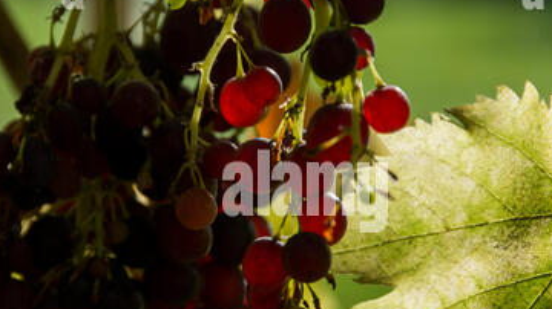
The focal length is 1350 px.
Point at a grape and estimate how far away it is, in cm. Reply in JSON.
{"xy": [186, 37], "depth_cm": 34.4}
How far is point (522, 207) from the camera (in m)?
0.345
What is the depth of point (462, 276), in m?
0.340
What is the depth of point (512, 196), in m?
0.344
